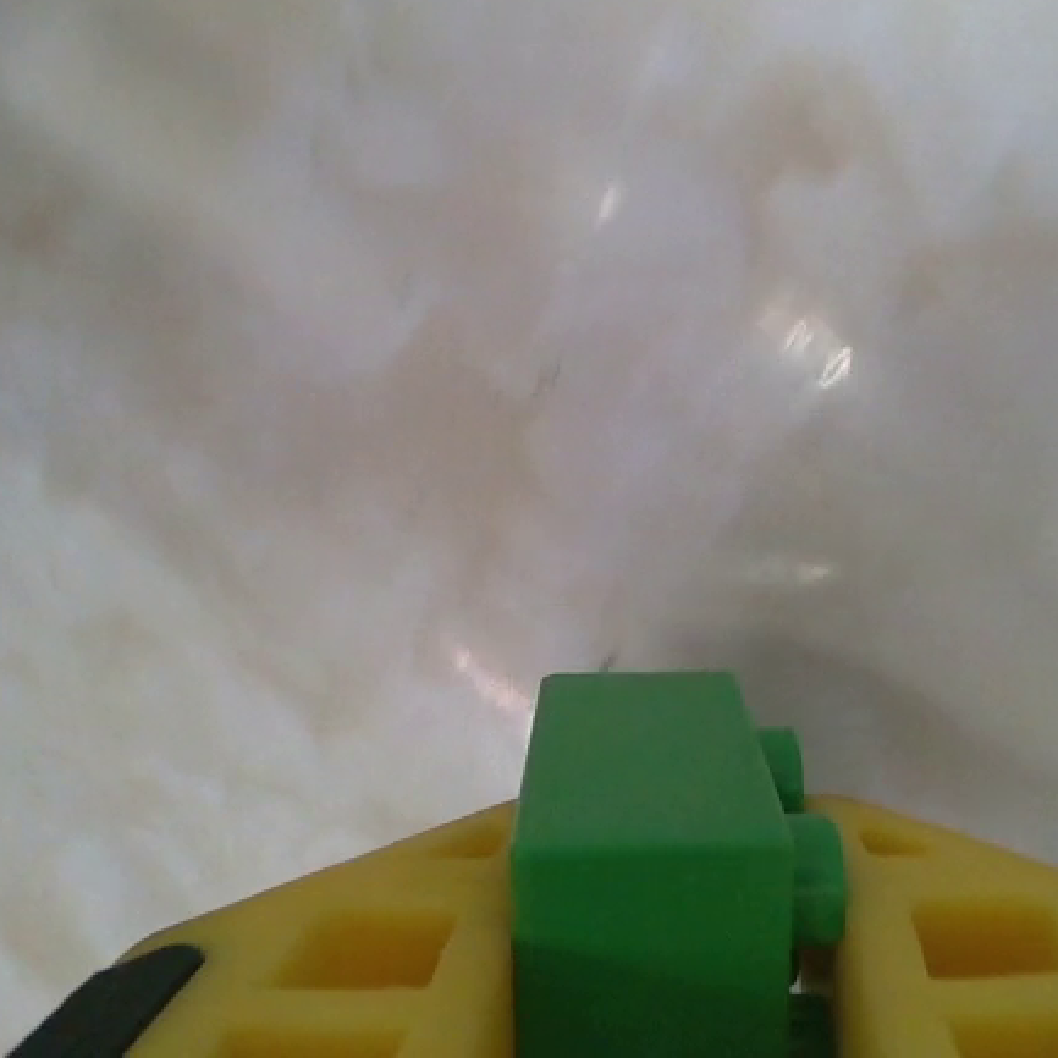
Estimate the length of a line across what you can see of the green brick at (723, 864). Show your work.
Physical span ≈ 2.5 cm
Endpoints: (511, 864), (841, 864)
Span in the image = 841 − 511 = 330 px
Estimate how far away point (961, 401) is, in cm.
10.5
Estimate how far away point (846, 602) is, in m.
0.111
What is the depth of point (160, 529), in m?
0.138
